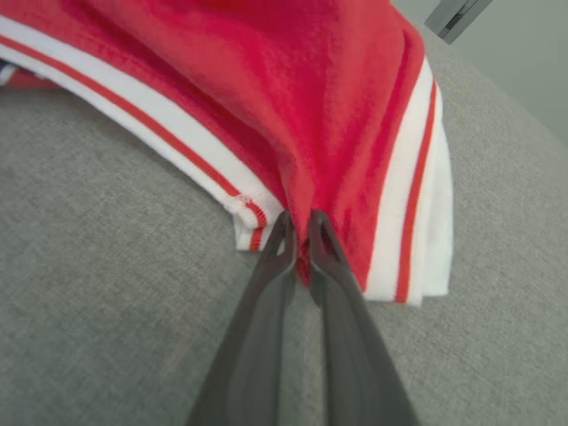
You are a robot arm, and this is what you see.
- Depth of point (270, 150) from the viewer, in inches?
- 4.3 in
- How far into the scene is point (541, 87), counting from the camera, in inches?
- 17.6 in
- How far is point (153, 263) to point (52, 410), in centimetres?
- 4.6 cm
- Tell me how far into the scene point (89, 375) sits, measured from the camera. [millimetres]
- 81 mm
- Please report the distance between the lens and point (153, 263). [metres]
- 0.093 m
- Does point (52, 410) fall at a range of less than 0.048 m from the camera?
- nope
